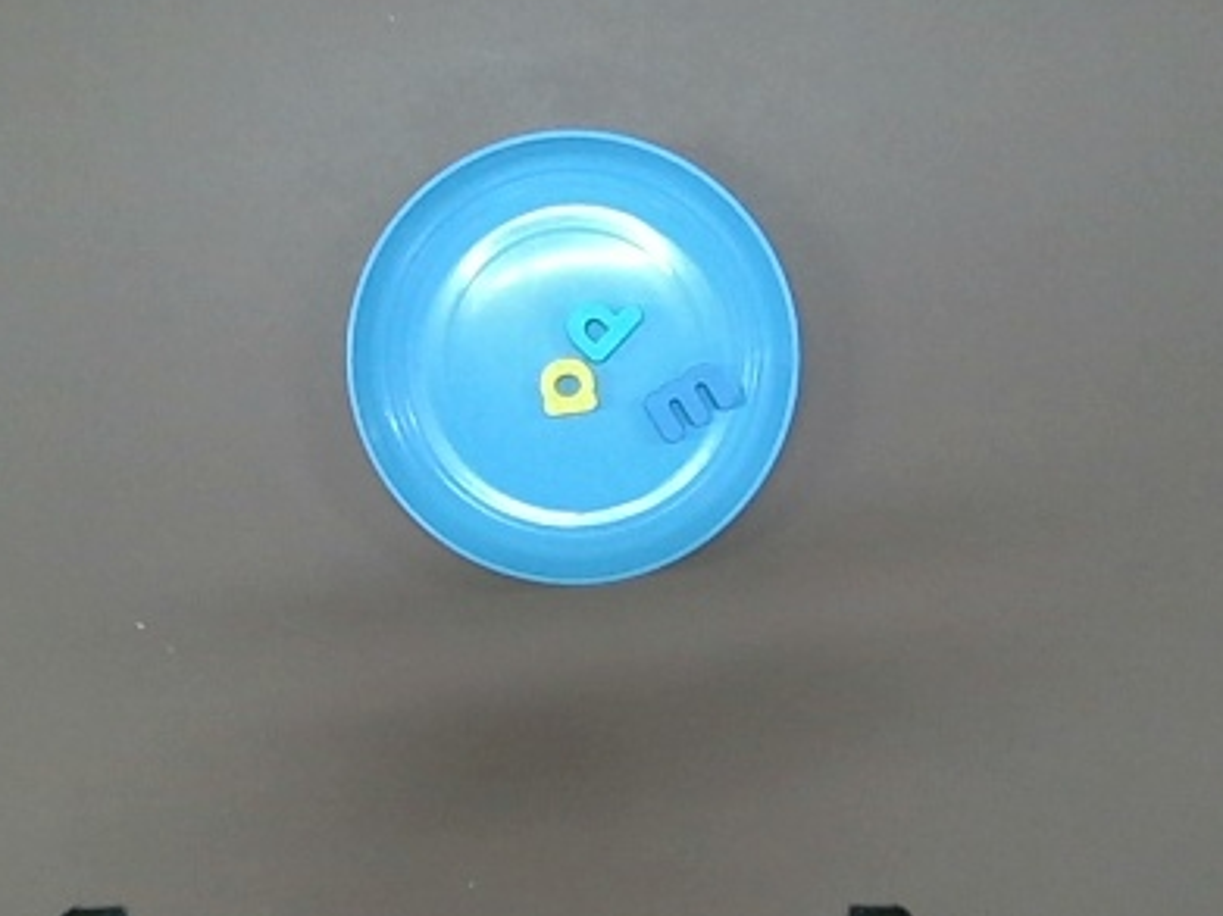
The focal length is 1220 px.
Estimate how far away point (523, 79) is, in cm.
53.6
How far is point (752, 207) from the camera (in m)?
0.541
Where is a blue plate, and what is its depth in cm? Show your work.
Pixel: (533, 245)
Edge pixels: (345, 359), (802, 359)
Size in the image = 802 - 345 = 457 px
Actual size ≈ 19.9 cm
Distance from the camera = focal length × actual size / size in the image = 1220 × 19.9 / 457 = 53.1 cm
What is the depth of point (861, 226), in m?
0.542
